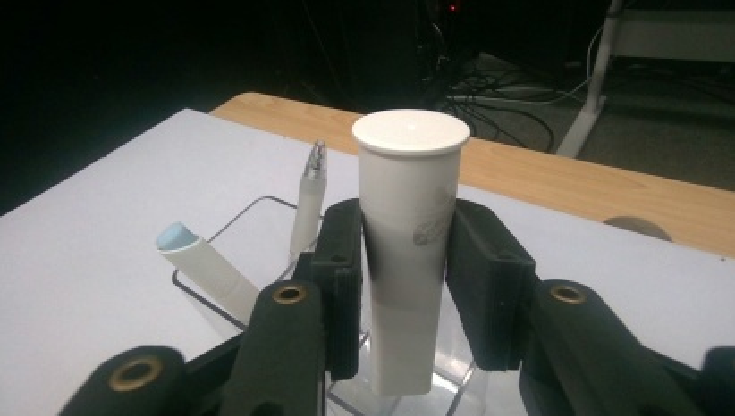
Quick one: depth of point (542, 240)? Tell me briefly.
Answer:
Point (542, 240) has a depth from the camera of 28.2 cm.
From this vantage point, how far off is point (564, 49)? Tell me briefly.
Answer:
Point (564, 49) appears at a camera distance of 150.2 cm.
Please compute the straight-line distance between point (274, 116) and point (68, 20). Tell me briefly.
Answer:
Point (274, 116) and point (68, 20) are 71.3 cm apart.
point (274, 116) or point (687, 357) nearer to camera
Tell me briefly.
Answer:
In the depth comparison of point (274, 116) and point (687, 357), the closer one is point (687, 357).
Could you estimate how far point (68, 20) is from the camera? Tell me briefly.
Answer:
The camera sees point (68, 20) at a depth of 87.2 cm.
